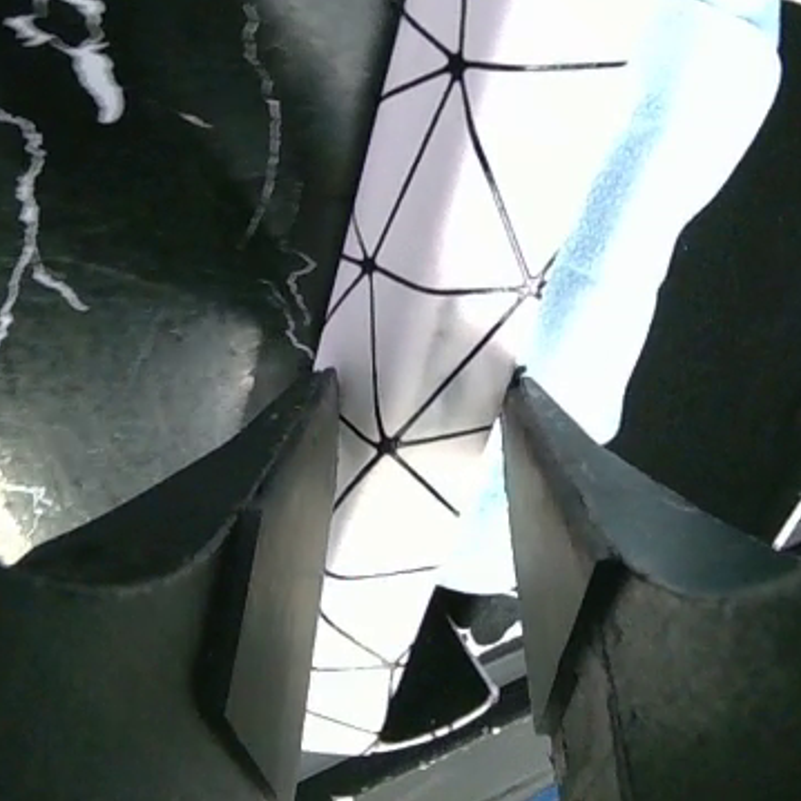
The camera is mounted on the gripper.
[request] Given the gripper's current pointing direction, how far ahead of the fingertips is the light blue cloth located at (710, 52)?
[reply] 43 mm.
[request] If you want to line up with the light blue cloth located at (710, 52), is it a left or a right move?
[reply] Right.
